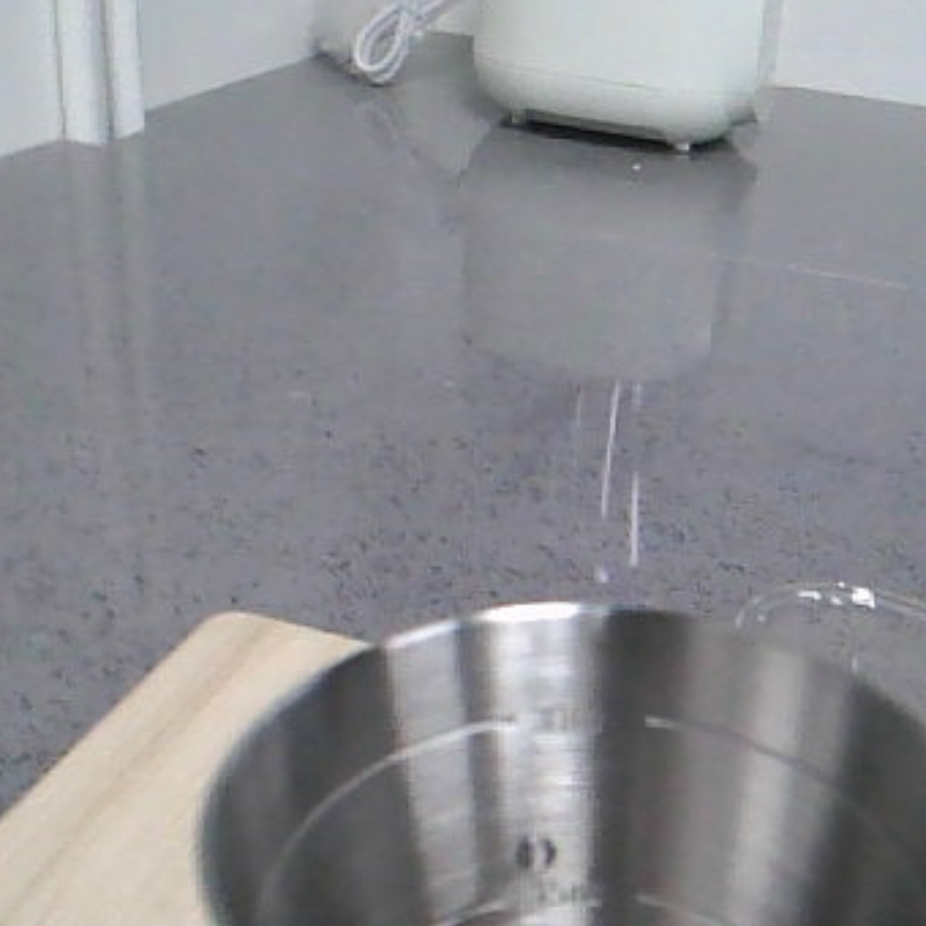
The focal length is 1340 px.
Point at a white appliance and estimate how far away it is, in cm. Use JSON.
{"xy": [644, 53], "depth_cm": 90.1}
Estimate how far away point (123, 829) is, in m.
0.27
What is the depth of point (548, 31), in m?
0.91
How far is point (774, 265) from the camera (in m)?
0.74
